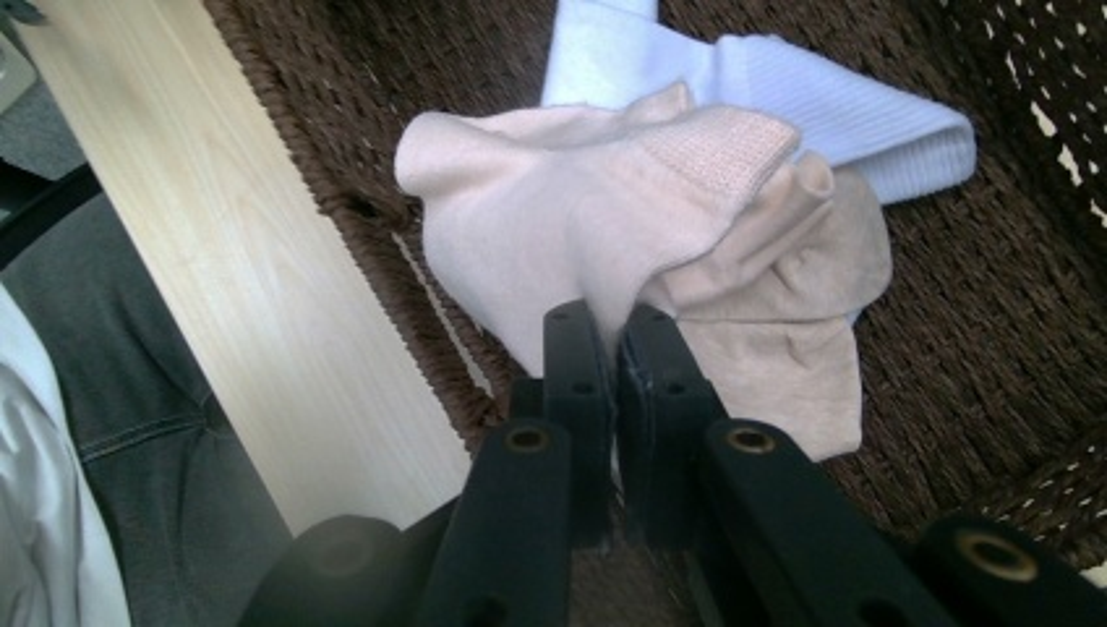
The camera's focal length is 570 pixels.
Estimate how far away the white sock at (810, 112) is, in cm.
25.0
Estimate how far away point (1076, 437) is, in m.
0.25
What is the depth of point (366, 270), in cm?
18.2
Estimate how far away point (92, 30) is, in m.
0.33
